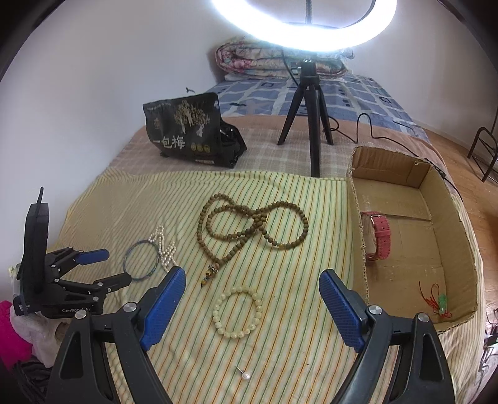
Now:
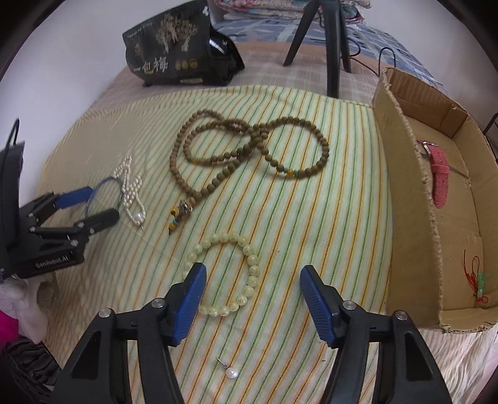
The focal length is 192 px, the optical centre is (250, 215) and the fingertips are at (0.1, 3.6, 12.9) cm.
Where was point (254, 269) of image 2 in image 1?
[259, 307]
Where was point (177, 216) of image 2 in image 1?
[208, 275]
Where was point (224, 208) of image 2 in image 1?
[239, 270]
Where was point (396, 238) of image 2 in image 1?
[355, 281]
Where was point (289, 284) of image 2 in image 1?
[282, 316]
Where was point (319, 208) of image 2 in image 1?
[300, 268]
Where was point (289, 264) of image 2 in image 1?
[281, 304]
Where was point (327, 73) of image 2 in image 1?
[310, 155]
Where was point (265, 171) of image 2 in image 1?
[265, 245]
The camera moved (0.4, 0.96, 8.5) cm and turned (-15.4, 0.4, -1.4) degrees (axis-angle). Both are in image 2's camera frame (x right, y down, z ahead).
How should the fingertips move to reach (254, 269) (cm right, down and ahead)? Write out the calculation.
In image 1: (259, 307)
Lens distortion: too large to triangulate
Depth by eye ≈ 12.9 cm
Right of the camera = (x - centre x) × depth / focal length = (254 - 250) × 12.9 / 192 = 0.3 cm
Down from the camera = (y - centre y) × depth / focal length = (269 - 215) × 12.9 / 192 = 3.6 cm
From the fingertips = (right, down, depth) - fingertips = (0.3, 3.6, 12.9) - (0.1, 3.6, 12.9) = (0.2, 0.0, 0.0) cm
Would closing now pinch that exact spot? yes
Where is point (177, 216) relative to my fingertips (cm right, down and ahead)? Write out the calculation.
In image 1: (208, 275)
Lens distortion: small
Corrected for the turn = (208, 275) rotated by (15.4, -0.4, 1.4) degrees = (208, 221)
Disparity in x = 208 - 177 = 31 px
Pixels from centre = 208 - 250 = -42 px
Depth = (focal length × move right - pixels from centre × move ahead) / disparity = (192 × 0.4 - (-42) × 8.5) / 31 = (76.8 - (-357)) / 31 = 433.8 / 31 = 14.0 cm
Right of the camera ≈ -5.7 cm
Down from the camera ≈ 0.0 cm
From the fingertips = (right, down, depth) - fingertips = (-5.7, 0.0, 14.0) - (0.1, 3.6, 12.9) = (-5.8, -3.6, 1.1) cm
Would closing now pinch that exact spot? no
